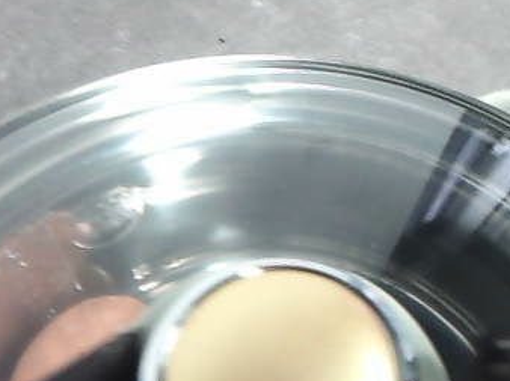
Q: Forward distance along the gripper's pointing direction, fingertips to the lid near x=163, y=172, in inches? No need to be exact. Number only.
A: 4
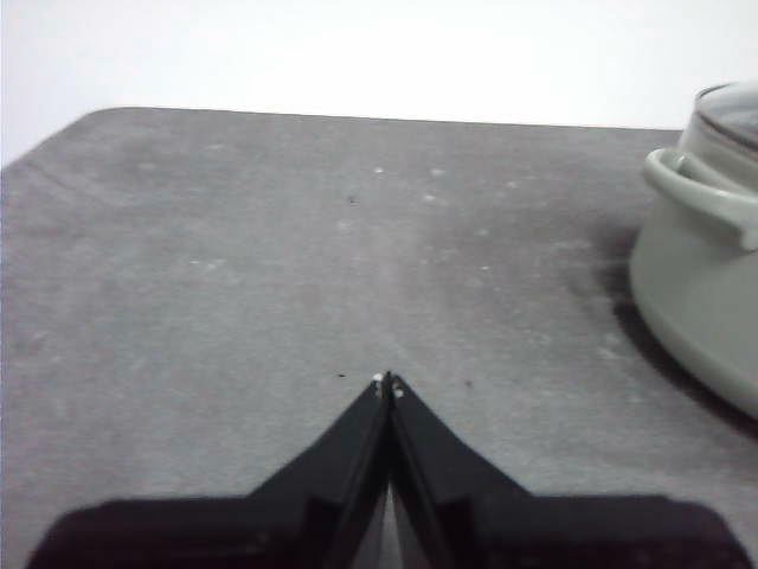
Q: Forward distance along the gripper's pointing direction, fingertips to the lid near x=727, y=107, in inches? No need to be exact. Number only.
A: 9
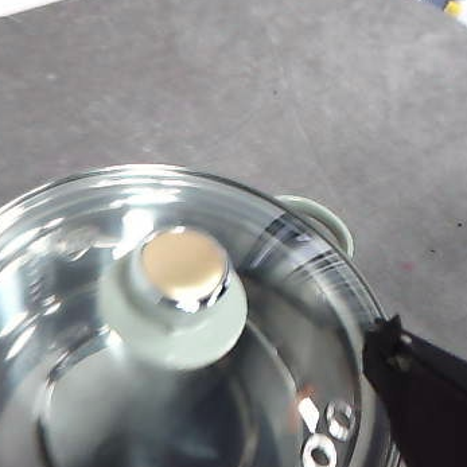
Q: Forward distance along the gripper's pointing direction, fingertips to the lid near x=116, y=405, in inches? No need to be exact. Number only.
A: 8
